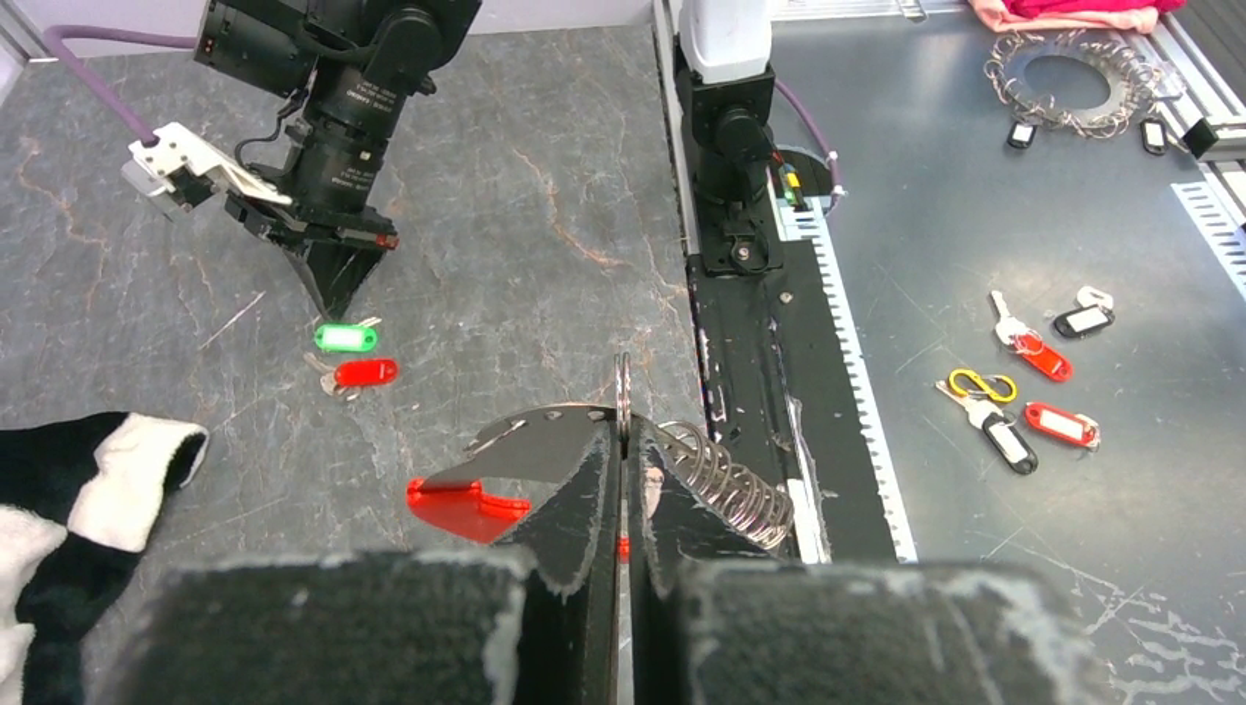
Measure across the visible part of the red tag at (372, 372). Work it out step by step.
Actual span ~ 4.8 cm
Endpoints: (335, 375), (396, 371)
Span in the image = sqrt((396 - 335)**2 + (375 - 371)**2) = 61 px
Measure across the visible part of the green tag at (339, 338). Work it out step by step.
Actual span ~ 4.8 cm
Endpoints: (315, 338), (376, 338)
Span in the image = 376 - 315 = 61 px
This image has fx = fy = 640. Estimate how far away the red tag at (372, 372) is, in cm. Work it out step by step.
Depth = focal length * actual span / span in the image = 640 * 4.8 / 61 = 50.4 cm
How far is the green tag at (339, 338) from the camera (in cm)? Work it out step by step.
Depth = focal length * actual span / span in the image = 640 * 4.8 / 61 = 50.4 cm
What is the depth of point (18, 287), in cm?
55.4
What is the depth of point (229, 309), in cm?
54.1
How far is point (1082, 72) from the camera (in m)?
0.670
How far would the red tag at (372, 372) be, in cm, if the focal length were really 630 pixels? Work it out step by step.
Depth = focal length * actual span / span in the image = 630 * 4.8 / 61 = 49.6 cm
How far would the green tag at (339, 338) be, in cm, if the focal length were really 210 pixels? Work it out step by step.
Depth = focal length * actual span / span in the image = 210 * 4.8 / 61 = 16.5 cm
